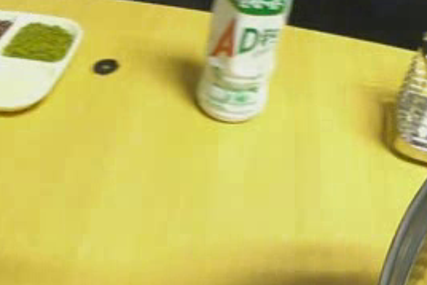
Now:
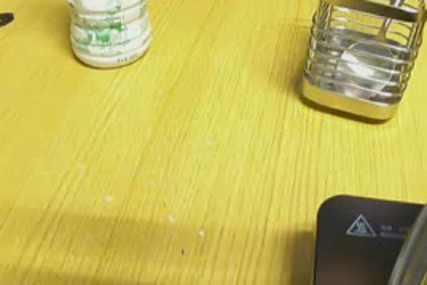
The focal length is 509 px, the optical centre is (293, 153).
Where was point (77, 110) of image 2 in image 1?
[226, 160]
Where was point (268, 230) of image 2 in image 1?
hidden
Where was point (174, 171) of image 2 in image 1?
[326, 211]
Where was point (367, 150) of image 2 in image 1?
out of view
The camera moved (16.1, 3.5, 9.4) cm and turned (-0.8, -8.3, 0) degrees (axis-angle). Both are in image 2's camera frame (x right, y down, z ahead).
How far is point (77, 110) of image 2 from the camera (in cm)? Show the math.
In image 1: (226, 160)
Lens distortion: too large to triangulate
Estimated depth ≈ 34.3 cm
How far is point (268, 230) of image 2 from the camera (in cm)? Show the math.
In image 1: hidden, so can't triangulate
Estimated depth ≈ 28.8 cm
